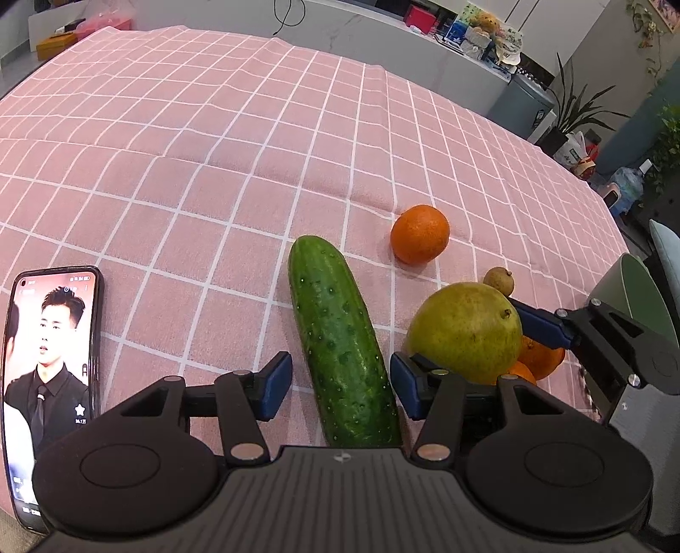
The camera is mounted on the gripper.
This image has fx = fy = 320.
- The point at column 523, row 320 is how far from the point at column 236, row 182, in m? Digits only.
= 0.210
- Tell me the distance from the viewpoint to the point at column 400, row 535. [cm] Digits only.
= 4.0
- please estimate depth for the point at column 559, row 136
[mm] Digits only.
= 1483
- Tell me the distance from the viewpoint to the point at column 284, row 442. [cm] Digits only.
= 14.5
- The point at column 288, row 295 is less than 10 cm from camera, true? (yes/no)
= No
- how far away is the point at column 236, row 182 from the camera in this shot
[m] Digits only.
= 0.214
